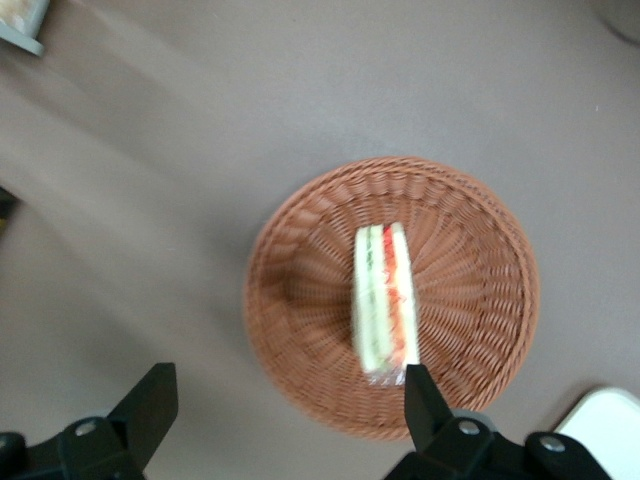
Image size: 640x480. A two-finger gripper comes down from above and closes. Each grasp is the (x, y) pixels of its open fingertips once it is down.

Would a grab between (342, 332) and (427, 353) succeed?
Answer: Yes

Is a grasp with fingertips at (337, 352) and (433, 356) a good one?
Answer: Yes

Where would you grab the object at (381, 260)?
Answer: [[348, 337], [423, 325]]

